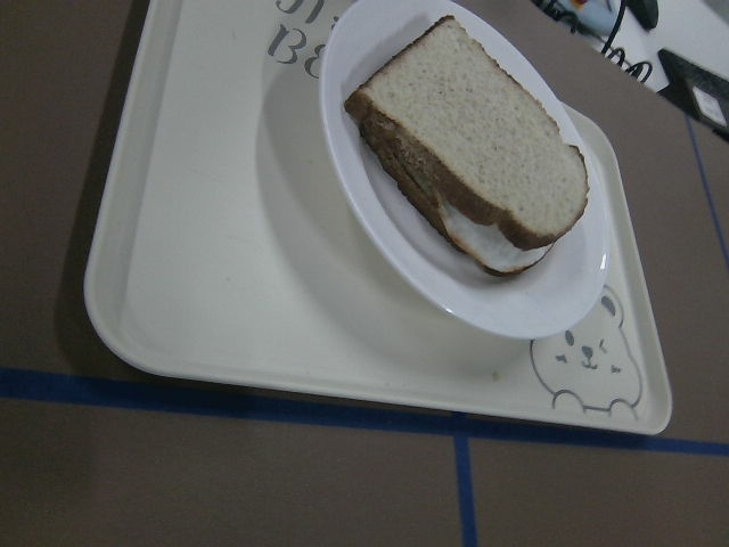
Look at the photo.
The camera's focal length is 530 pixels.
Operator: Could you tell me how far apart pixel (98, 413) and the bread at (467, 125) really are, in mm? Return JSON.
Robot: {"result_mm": 220}
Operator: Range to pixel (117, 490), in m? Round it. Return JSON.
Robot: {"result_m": 0.20}
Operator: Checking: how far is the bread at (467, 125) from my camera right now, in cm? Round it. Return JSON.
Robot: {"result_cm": 28}
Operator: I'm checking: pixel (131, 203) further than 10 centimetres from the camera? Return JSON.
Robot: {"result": true}
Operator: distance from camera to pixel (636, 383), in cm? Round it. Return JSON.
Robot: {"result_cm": 33}
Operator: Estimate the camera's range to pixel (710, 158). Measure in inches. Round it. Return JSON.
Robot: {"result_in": 19}
